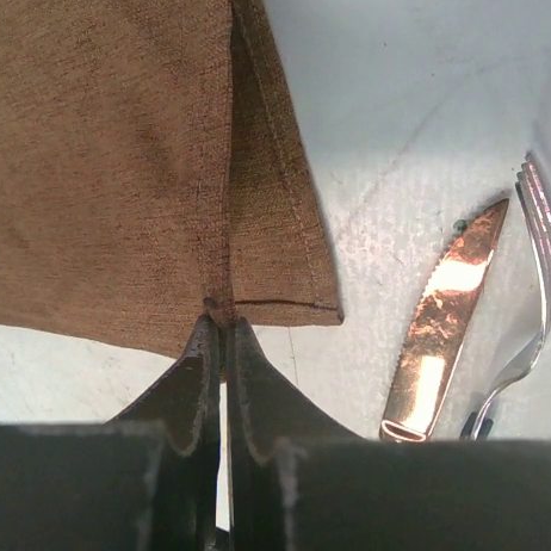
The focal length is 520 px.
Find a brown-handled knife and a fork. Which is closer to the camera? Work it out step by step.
Brown-handled knife: at (431, 348), depth ≈ 18.4 cm
Fork: at (539, 220), depth ≈ 14.2 cm
Depths: 14.2 < 18.4
Answer: fork
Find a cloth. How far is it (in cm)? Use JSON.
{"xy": [12, 158], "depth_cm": 22.0}
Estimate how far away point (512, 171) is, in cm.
13.9
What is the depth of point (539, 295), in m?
0.154
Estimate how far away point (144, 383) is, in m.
0.289
